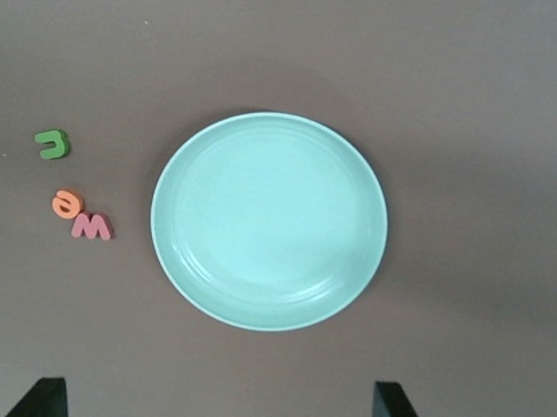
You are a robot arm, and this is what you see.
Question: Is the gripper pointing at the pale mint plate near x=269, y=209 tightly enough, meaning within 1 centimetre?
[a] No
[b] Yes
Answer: a

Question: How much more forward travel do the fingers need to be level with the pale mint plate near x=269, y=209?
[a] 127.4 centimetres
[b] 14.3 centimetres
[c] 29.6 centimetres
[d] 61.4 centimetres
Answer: c

